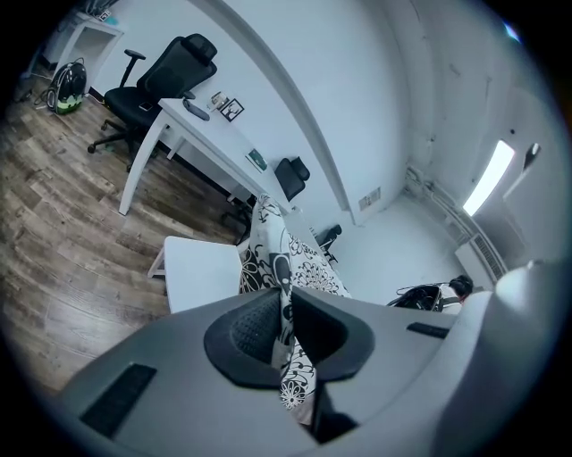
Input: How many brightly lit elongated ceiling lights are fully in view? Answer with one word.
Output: One
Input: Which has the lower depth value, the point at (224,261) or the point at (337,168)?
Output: The point at (224,261)
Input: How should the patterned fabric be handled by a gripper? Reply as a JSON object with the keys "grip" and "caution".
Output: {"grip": "pinch a fold of the fabric gently between the jaws", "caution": "lift slowly so it does not snag or drag nearby items"}
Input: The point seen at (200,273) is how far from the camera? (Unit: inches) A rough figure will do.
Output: 18 inches
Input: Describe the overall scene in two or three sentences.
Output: A fisheye view shows a white-walled room with a wood-look floor, seen from above a grey gripper. White furniture and black office chairs stand along the wall, and black-and-white floral fabric shows beyond and between the gripper's jaws. A bright elongated ceiling light glows on the right.
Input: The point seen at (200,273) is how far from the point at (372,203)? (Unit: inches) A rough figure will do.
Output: 122 inches
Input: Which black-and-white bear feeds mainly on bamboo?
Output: The giant panda
